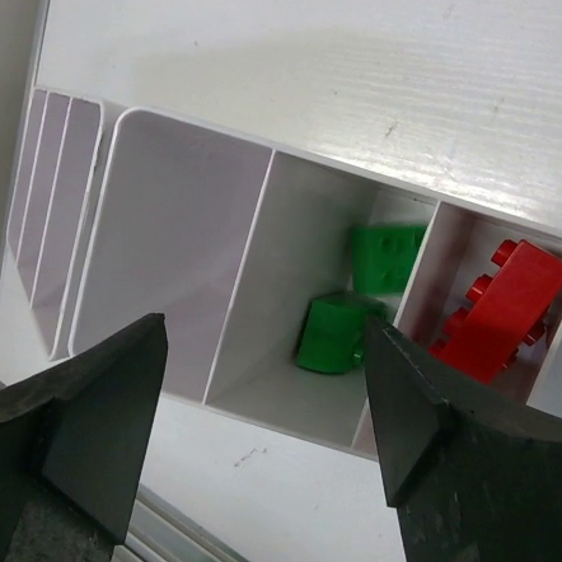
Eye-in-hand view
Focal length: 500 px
In a right-to-left scan of the image, is the red lego near (487, 333) met before or after the midpoint?
1. before
2. after
Answer:
1.
Seen from the camera, to align the gripper with the red lego near (487, 333), should I move the red lego near (487, 333) right or left?
1. right
2. left
Answer:
2.
